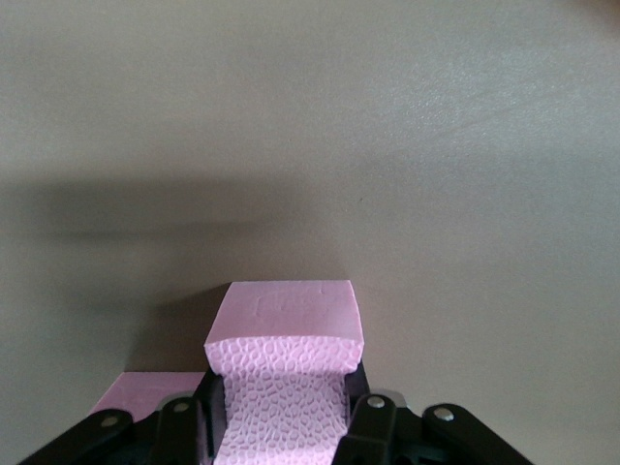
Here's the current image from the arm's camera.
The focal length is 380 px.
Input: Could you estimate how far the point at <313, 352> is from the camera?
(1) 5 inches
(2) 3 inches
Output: 1
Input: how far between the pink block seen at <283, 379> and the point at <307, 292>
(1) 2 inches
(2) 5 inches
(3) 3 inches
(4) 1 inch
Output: 1
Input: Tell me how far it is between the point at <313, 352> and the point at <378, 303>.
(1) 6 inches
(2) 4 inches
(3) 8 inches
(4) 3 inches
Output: 4
